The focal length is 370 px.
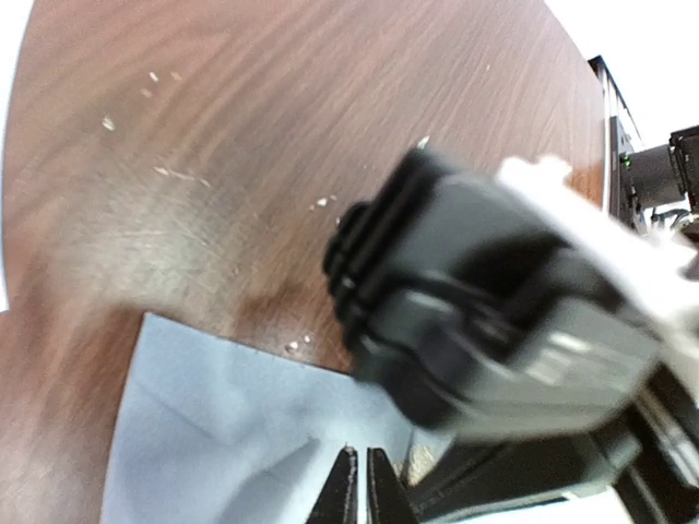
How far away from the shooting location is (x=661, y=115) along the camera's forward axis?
1.291 feet

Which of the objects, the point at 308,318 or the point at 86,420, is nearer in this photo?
the point at 86,420

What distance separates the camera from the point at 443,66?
0.570 ft

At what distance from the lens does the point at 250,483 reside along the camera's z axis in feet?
0.32

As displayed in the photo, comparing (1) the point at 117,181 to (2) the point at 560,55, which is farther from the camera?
(2) the point at 560,55

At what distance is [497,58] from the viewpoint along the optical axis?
0.21 metres

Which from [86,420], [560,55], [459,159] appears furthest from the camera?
[560,55]

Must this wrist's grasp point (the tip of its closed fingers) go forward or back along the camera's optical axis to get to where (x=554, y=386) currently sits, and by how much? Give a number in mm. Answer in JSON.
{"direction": "back", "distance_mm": 56}

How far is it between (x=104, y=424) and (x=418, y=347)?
0.303 ft

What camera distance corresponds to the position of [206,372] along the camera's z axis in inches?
3.77

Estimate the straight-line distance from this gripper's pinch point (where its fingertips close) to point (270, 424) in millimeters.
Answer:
31

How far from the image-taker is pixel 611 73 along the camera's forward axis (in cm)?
39.2

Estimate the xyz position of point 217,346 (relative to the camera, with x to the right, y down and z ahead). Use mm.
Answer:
(-40, 21, 99)

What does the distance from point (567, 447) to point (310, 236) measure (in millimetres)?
99

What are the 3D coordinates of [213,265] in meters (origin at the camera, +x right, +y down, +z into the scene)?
(-0.042, -0.002, 0.101)

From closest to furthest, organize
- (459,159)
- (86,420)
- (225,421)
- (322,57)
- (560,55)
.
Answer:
(86,420), (225,421), (322,57), (459,159), (560,55)

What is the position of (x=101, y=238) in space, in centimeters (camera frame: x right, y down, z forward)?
(-7.1, -1.0, 8.4)

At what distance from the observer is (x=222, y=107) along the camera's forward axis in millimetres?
107

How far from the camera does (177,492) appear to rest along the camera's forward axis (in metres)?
0.09

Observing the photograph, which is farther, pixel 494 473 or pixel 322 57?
pixel 322 57

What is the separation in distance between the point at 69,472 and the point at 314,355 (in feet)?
0.28

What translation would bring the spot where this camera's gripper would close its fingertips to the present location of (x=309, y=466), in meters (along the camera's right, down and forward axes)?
(-0.017, 0.010, 0.015)

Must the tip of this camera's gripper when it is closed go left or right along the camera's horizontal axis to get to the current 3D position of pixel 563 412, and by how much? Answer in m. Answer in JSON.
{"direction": "right", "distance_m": 0.026}

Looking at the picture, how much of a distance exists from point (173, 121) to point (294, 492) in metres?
0.12

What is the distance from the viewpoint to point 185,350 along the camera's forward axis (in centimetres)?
9.3

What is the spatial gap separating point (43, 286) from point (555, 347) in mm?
112

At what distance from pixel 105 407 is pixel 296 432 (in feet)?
0.19
